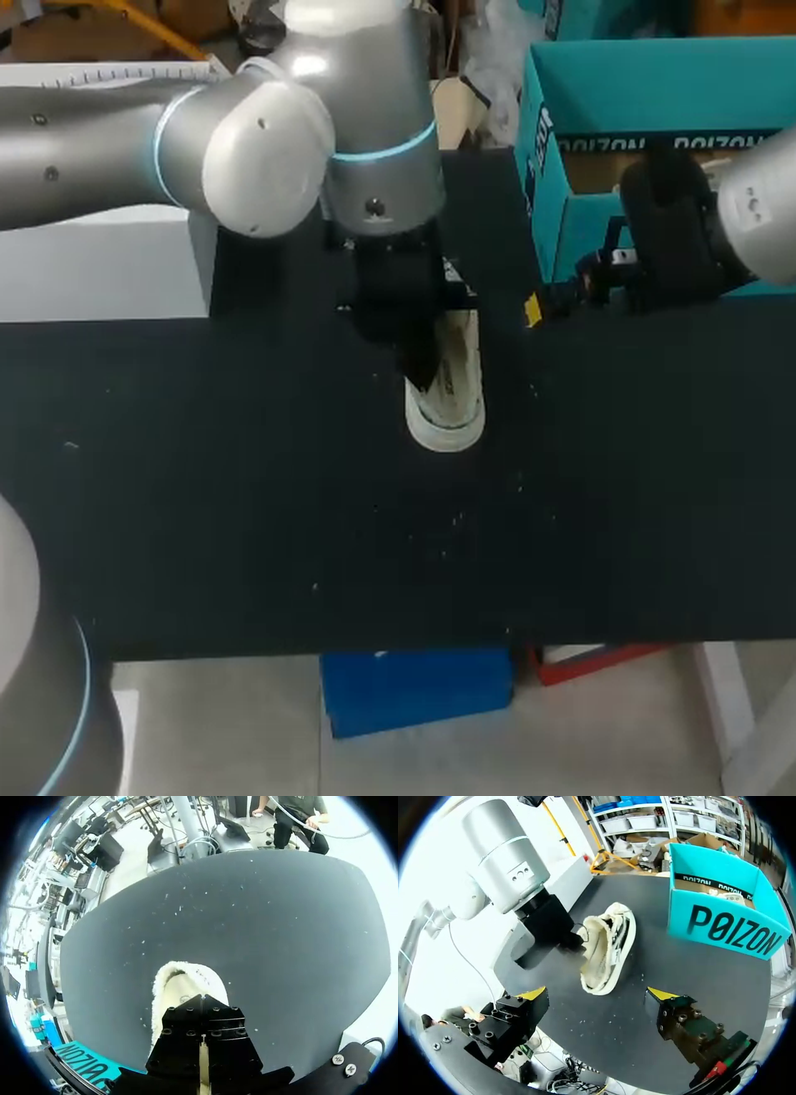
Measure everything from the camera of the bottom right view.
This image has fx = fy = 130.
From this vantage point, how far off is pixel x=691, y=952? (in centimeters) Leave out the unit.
27.0
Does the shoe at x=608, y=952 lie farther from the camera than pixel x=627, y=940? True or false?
False
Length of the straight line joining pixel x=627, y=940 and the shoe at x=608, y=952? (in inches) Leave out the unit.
3.4
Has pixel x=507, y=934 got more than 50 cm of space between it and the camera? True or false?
True
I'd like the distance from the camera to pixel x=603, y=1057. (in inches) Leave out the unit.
8.7
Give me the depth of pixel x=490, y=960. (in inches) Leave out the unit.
38.0
